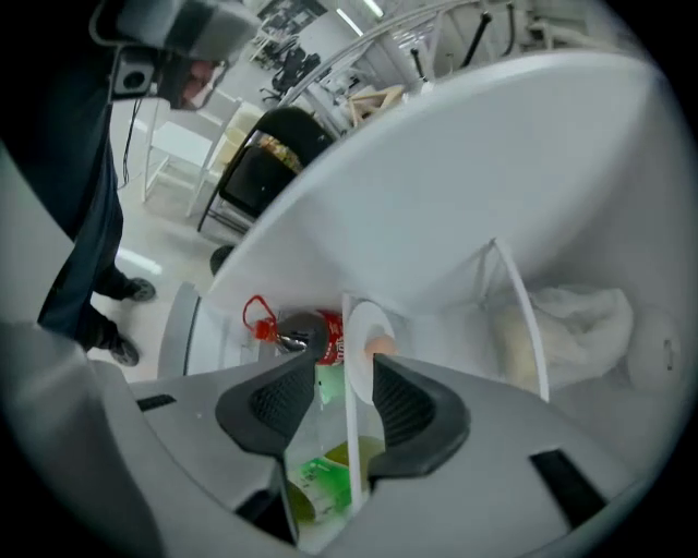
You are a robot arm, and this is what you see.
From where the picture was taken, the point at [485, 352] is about 29.3 cm away.
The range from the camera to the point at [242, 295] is 24.6 cm.
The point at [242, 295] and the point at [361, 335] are 20.2 cm apart.
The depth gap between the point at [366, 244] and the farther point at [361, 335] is 6.4 cm.
